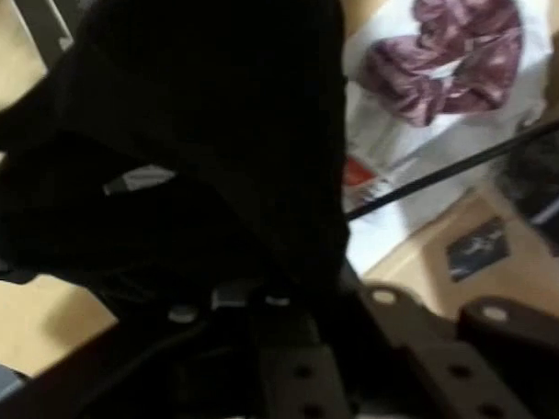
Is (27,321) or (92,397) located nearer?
(92,397)

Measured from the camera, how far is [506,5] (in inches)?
17.56

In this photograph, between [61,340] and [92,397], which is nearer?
[92,397]

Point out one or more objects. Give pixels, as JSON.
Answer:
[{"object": "black gloves", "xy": [218, 96]}]

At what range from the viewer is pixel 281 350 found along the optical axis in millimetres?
105

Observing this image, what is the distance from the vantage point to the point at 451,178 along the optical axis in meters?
0.52

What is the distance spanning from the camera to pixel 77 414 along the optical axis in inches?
3.60

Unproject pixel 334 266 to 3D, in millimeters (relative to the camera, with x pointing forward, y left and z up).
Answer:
(138, -10, -11)

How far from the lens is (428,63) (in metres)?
0.45

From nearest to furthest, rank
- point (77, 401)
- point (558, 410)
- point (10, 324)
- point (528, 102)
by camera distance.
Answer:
point (77, 401), point (558, 410), point (10, 324), point (528, 102)

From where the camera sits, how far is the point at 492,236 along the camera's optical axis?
558 mm

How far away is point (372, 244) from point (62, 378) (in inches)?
17.77

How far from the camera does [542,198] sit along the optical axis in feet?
1.10

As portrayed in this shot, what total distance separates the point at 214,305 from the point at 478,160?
14.53 inches

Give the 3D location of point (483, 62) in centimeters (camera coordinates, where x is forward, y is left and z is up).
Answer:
(45.6, -12.7, 9.4)

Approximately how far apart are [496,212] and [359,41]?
18.9 cm

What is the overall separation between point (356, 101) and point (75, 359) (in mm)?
364

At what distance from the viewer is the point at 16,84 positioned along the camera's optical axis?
0.37 metres
